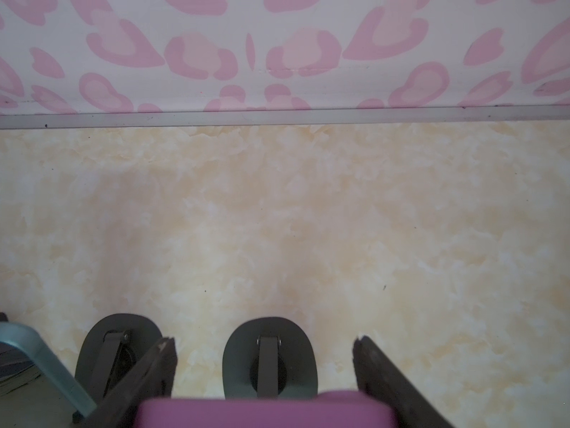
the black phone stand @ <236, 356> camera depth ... 21.1 centimeters
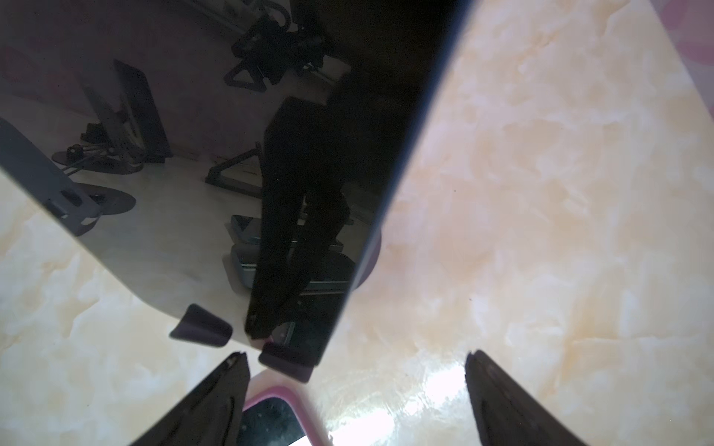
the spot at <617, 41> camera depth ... 14.7 centimeters
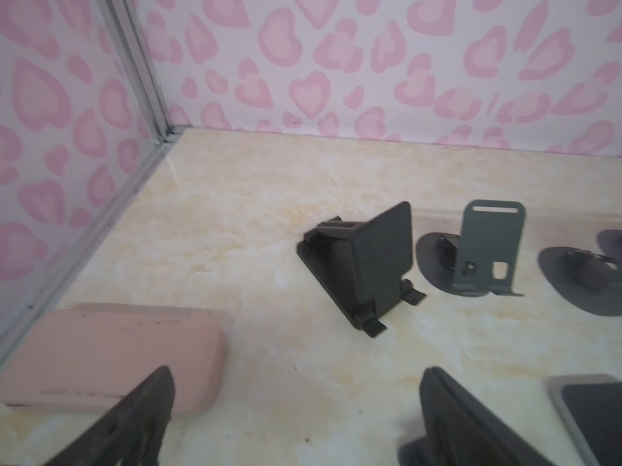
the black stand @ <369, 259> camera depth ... 21.5 centimeters
